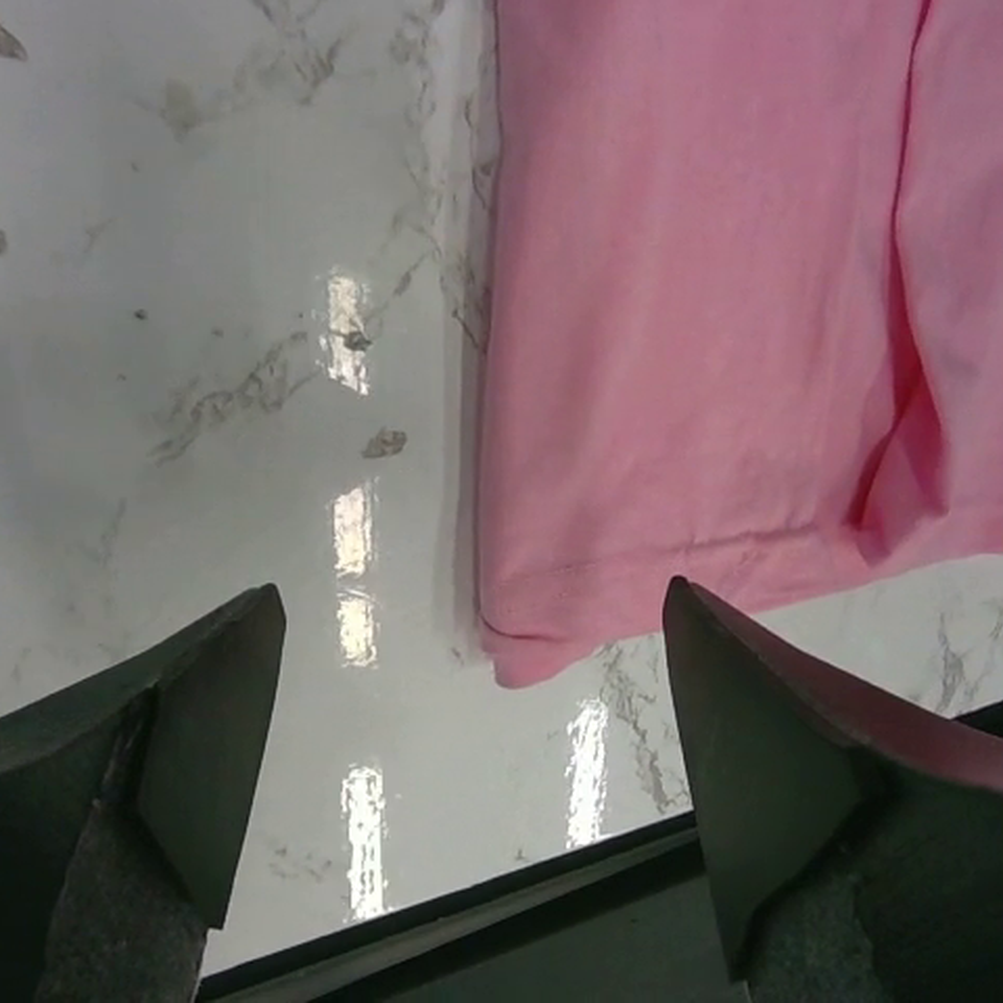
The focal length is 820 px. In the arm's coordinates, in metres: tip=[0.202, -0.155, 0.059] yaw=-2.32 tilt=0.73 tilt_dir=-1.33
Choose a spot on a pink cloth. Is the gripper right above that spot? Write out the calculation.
Pink cloth: at (811, 239)
Going straight down, the gripper lands at: (371, 527)
Error right in the picture ≈ 0.130 m
Error up in the picture ≈ 0.065 m
Picture right, in the arm's axes = (cos(yaw), sin(yaw)) = (cos(-2.32), sin(-2.32)) = (-0.681, -0.732)
Picture up, in the arm's axes = (-sin(yaw), cos(yaw)) = (0.732, -0.681)
Move = error right × picture right + error up × picture up = 0.130 × (-0.681, -0.732) + 0.065 × (0.732, -0.681) = (-0.041, -0.139) m
Goal = tip + move = (0.202, -0.155) + (-0.041, -0.139) = (0.161, -0.294) m
Length of the move = √((-0.041)² + (-0.139)²) = 0.145 m
Lined up (within 0.02 m)? 0.145 ≥ 0.02, so no
